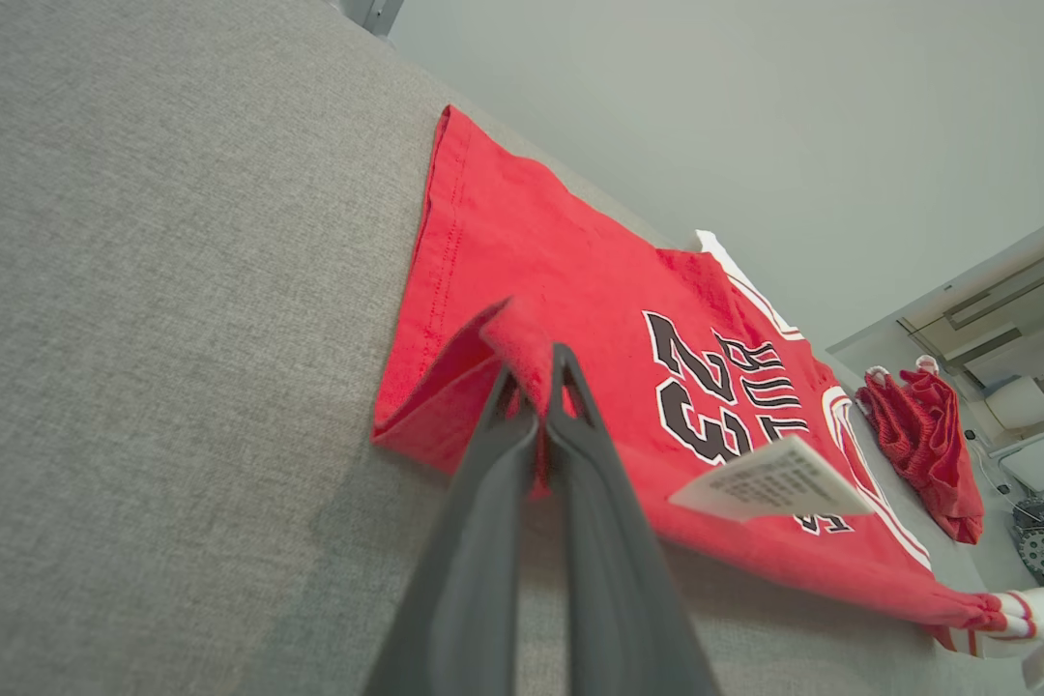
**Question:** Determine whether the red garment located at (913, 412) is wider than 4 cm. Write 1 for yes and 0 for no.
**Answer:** 1

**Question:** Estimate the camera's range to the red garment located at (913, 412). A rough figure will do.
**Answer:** Close to 43 cm.

